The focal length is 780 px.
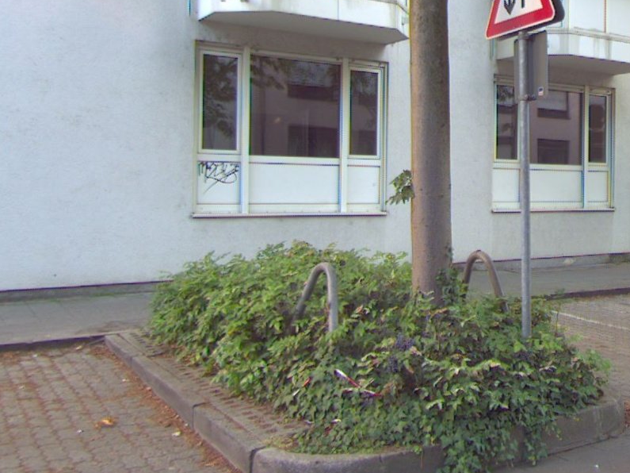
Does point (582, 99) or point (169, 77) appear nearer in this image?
point (169, 77)

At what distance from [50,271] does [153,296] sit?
2972 mm

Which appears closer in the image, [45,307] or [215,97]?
[45,307]

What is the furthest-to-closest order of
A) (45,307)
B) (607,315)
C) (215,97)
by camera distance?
(215,97) > (45,307) > (607,315)

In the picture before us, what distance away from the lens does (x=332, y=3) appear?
31.6 feet

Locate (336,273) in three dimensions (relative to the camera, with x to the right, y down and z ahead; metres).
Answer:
(0.16, 0.25, 5.79)

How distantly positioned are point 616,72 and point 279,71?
20.5ft

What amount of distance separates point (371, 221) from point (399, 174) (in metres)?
6.28

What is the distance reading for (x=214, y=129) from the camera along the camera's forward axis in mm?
14457

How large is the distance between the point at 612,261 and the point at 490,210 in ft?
8.03

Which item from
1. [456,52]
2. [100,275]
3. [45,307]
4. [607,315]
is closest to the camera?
[607,315]

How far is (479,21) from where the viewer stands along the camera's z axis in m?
5.19

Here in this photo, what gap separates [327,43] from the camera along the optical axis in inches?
430

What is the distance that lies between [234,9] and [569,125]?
27.4ft

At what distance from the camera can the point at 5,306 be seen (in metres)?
9.07

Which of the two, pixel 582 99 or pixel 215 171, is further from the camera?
pixel 582 99

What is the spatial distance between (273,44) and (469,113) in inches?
130

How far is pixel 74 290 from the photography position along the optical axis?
989cm

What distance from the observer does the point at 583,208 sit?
13130 mm

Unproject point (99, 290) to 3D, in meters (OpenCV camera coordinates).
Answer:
(-2.43, 0.57, 9.90)

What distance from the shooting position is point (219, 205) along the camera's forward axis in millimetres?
10580

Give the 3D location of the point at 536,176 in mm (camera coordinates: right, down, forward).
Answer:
(3727, -958, 12790)

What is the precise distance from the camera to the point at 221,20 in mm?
10306
